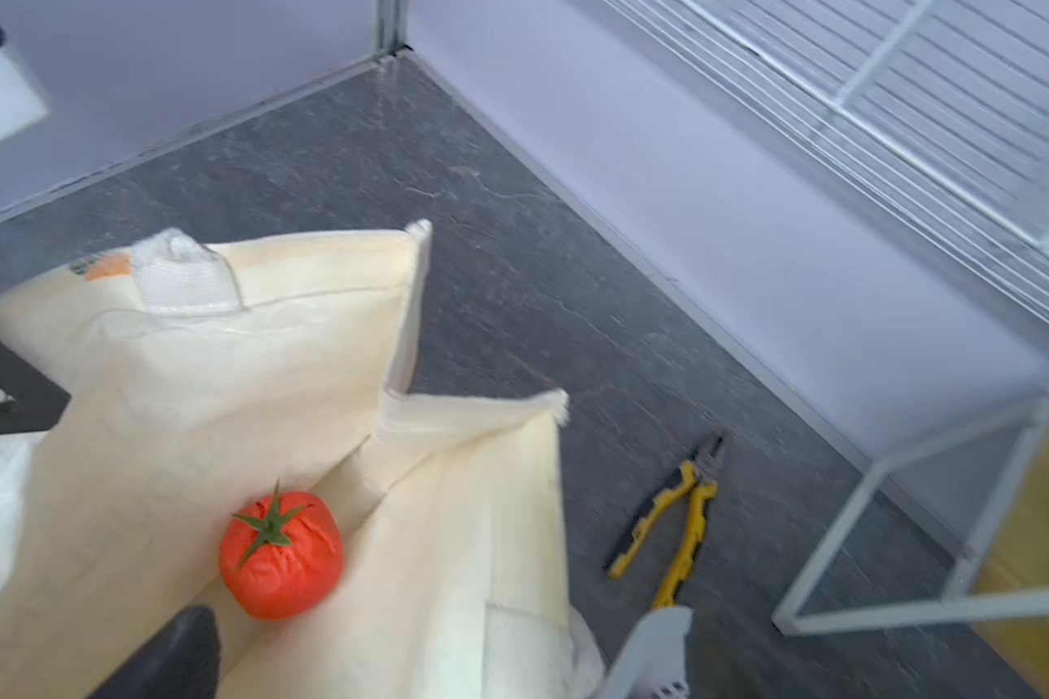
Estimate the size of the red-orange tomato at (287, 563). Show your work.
Physical size ≈ 7.0 cm
Endpoints: (251, 505), (313, 605)
Size in pixels = √((313 - 251)² + (605 - 505)²) = 118 px
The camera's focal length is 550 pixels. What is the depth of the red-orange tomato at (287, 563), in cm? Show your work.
Depth = focal length · physical size / size in pixels = 550 · 7.0 / 118 = 32.6 cm
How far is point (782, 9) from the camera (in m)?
0.421
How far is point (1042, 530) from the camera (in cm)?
33.5
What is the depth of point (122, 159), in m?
0.654
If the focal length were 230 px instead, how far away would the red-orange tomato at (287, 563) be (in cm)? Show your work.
Depth = focal length · physical size / size in pixels = 230 · 7.0 / 118 = 13.6 cm
